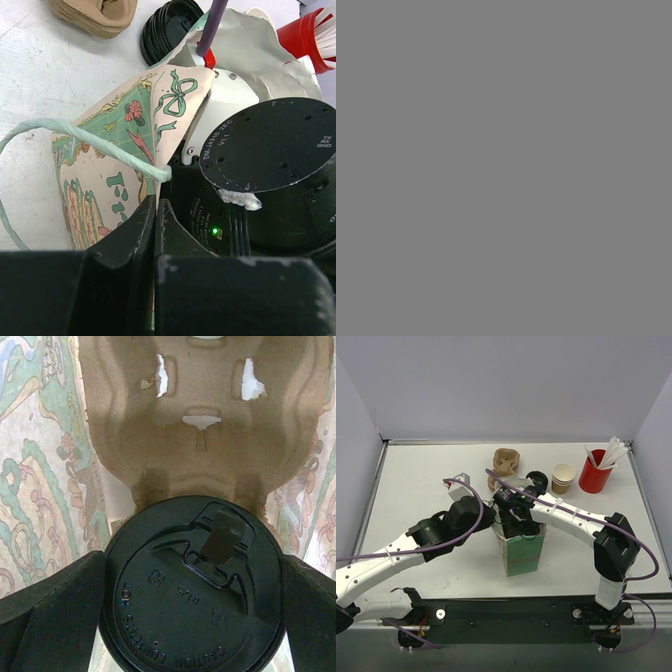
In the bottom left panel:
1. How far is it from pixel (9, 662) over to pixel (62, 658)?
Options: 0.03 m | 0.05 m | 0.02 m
0.03 m
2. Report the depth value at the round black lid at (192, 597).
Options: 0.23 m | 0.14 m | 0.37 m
0.14 m
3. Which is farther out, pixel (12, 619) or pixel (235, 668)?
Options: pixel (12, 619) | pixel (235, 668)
pixel (235, 668)
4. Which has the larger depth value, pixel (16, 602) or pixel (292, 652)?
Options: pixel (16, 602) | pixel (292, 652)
pixel (292, 652)
